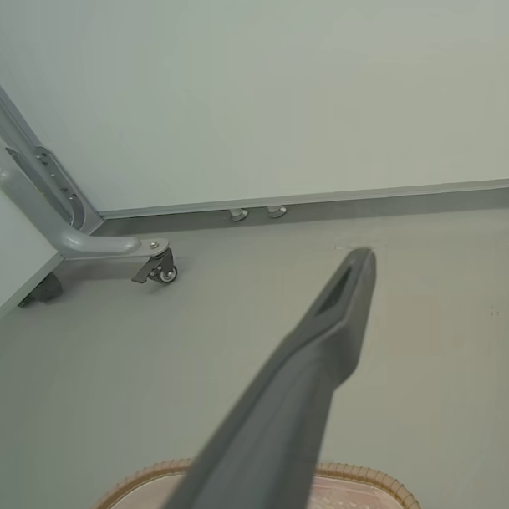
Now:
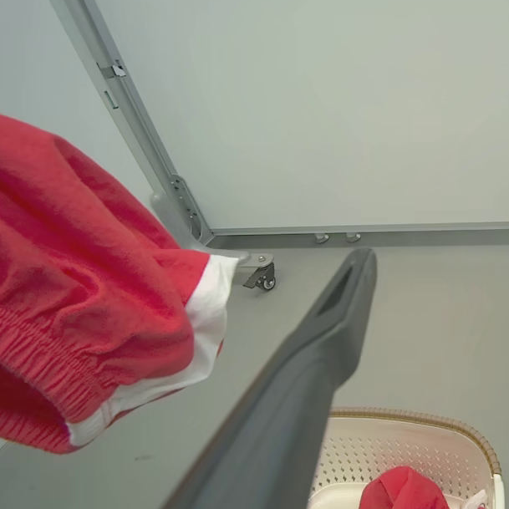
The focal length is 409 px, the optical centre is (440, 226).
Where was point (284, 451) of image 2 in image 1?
on the gripper
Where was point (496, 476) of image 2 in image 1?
out of view
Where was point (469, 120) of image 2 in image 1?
[400, 54]
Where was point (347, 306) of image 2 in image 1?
on the gripper
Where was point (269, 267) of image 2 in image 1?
[165, 255]
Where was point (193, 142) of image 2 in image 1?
[53, 102]
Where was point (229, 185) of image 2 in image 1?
[110, 155]
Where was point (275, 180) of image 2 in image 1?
[166, 146]
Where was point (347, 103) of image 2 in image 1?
[239, 37]
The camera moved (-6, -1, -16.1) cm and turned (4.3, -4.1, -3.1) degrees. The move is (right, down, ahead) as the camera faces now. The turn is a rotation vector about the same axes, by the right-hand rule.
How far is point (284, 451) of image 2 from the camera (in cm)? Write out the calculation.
Same point in image 1: it moves with the camera, so can't triangulate
Depth ≈ 6.2 cm
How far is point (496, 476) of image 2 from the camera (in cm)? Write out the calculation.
Same point in image 1: out of view, so can't triangulate
Depth ≈ 41.0 cm
